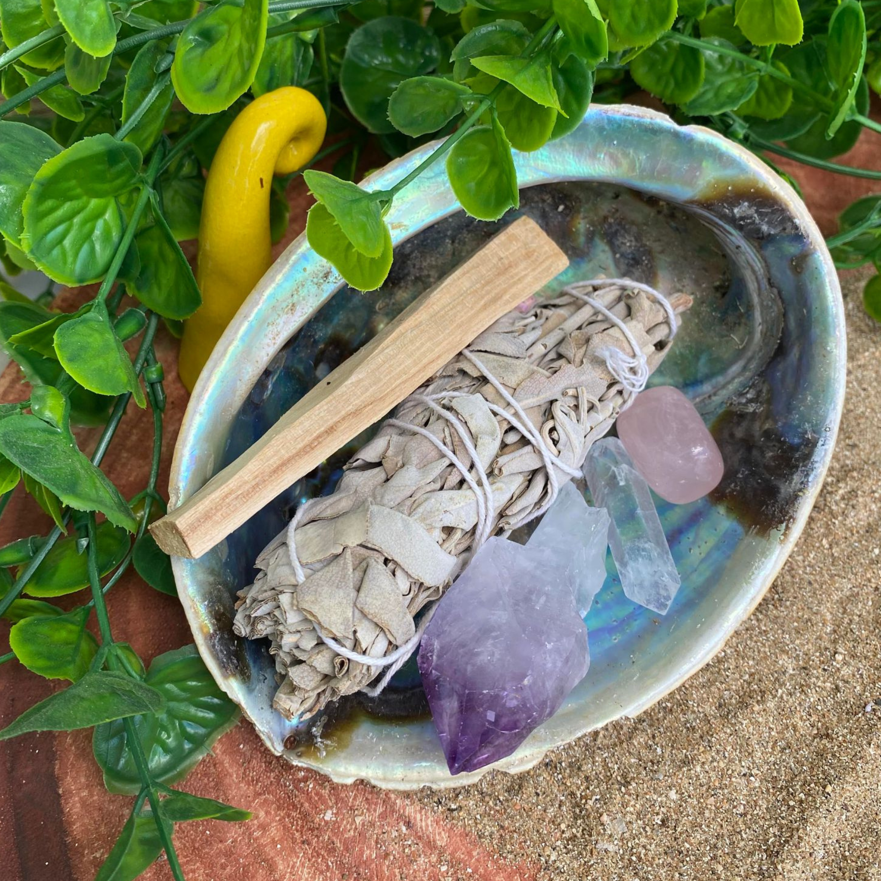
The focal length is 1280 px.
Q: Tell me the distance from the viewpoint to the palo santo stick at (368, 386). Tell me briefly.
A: The camera is 0.223 metres from the palo santo stick at (368, 386).
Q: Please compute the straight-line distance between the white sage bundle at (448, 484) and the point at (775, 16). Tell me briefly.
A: Approximately 0.095 metres.
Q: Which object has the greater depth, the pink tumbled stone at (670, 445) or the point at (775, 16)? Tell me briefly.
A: It's the pink tumbled stone at (670, 445).
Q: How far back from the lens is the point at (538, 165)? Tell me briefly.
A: Estimated at 0.230 metres.
